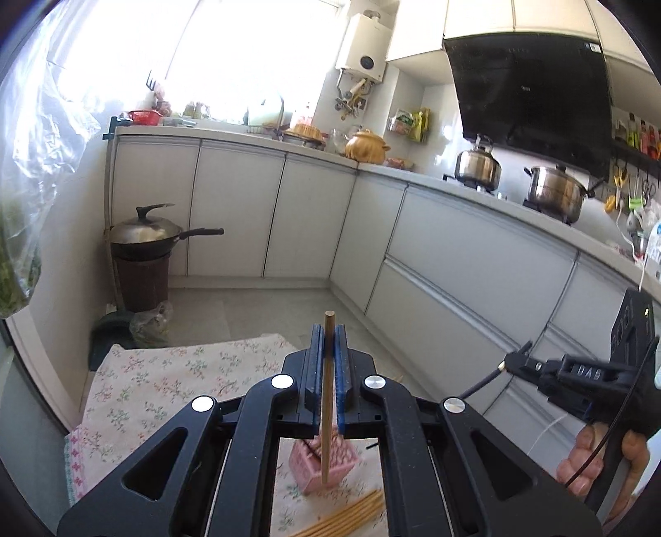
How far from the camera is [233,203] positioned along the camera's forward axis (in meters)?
1.088

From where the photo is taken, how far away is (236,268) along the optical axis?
1.248 m

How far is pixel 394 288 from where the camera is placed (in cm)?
107.1

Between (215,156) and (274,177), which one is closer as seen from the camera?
(215,156)

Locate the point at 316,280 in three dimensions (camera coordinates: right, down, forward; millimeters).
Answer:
(-83, 62, 1521)

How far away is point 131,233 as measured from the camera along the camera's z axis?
0.682 m

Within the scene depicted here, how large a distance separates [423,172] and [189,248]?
1.508 metres

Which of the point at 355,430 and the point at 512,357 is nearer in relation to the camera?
the point at 355,430

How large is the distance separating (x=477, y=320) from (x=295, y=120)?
5.392 ft

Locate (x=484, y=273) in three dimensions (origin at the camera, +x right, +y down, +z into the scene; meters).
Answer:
(0.492, 0.010, 0.707)

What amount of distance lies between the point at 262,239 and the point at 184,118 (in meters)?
0.969

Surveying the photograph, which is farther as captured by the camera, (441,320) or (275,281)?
(275,281)

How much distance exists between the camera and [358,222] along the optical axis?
4.255 ft

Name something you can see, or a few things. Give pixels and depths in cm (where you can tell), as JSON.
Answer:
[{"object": "flowered tablecloth", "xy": [166, 380], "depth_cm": 39.9}, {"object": "pink basket", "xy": [307, 474], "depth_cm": 26.0}, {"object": "pale wooden chopstick", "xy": [327, 396]}]

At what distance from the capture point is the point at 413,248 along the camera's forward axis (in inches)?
38.62

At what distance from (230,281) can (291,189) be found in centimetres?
56.7

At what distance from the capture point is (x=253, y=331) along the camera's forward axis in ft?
3.450

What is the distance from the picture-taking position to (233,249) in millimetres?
1192
